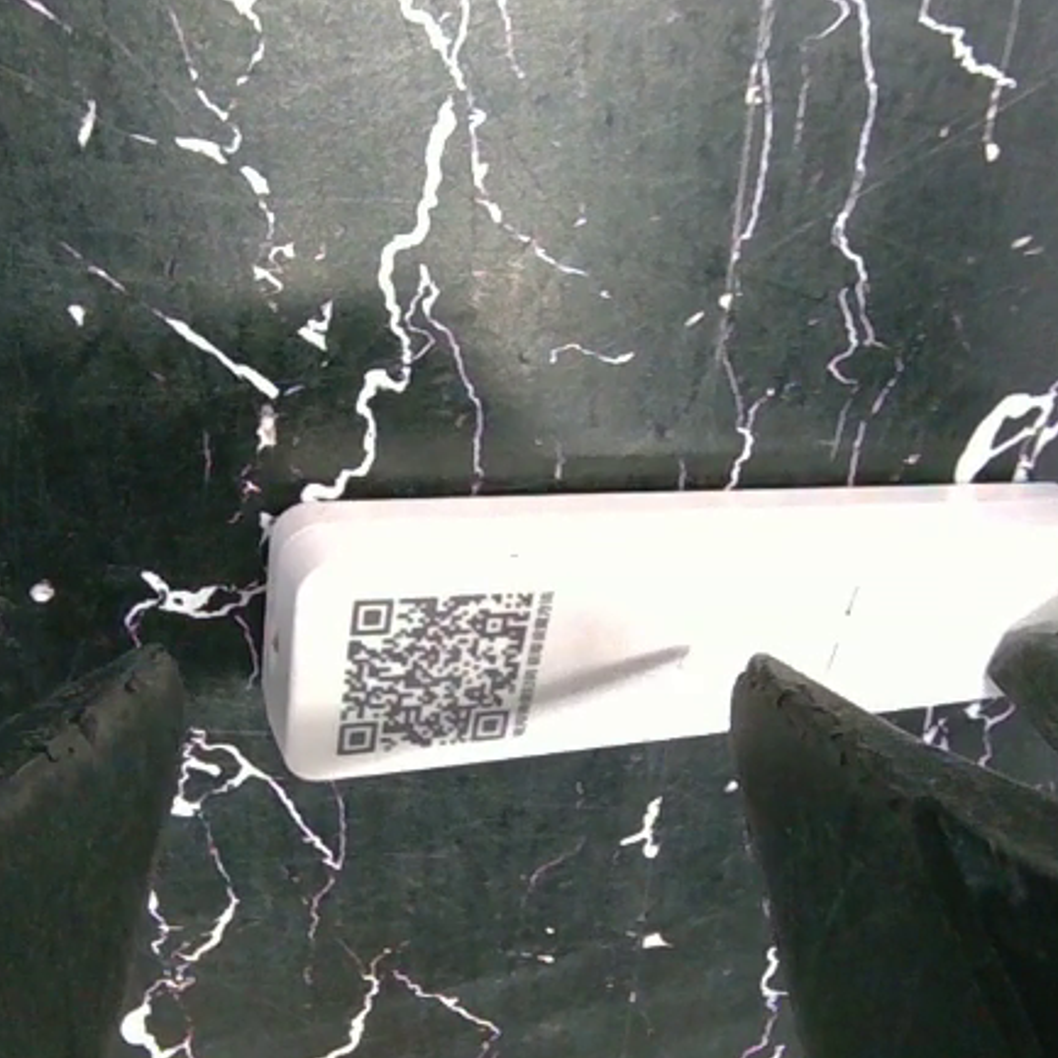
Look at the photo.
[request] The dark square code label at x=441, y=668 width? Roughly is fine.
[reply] Close to 0.03 meters.
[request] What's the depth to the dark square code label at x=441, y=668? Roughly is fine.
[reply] Close to 0.14 meters.
